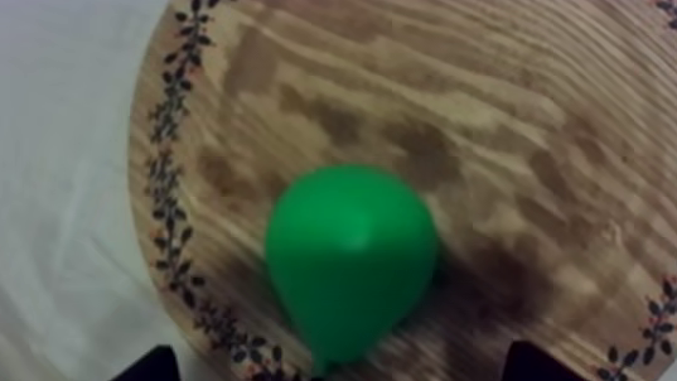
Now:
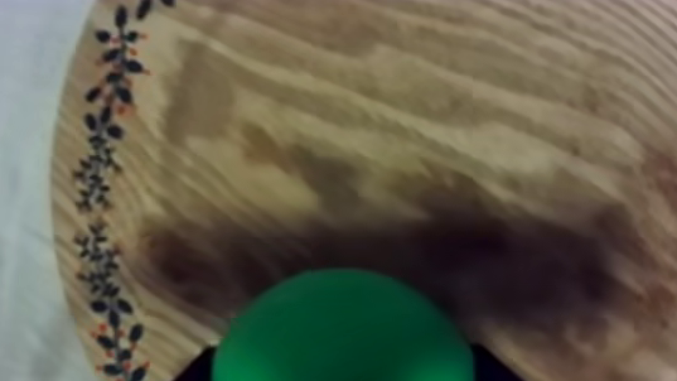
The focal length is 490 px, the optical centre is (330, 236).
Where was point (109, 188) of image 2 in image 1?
[177, 125]
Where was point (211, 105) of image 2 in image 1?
[259, 70]
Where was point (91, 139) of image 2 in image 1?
[166, 89]
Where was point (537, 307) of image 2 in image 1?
[483, 223]
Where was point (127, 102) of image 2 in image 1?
[197, 65]
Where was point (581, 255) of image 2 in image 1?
[516, 187]
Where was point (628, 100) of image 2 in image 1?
[554, 79]
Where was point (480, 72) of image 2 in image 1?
[448, 57]
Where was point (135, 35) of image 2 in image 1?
[206, 18]
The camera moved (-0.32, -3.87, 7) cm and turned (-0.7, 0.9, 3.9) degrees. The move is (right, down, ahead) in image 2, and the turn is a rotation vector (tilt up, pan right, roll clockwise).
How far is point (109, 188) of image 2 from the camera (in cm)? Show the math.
Match in image 1: (177, 125)
Lens distortion: too large to triangulate
Estimated depth ≈ 18.6 cm
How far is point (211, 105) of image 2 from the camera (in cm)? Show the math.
Match in image 1: (259, 70)
Lens distortion: too large to triangulate
Estimated depth ≈ 17.4 cm
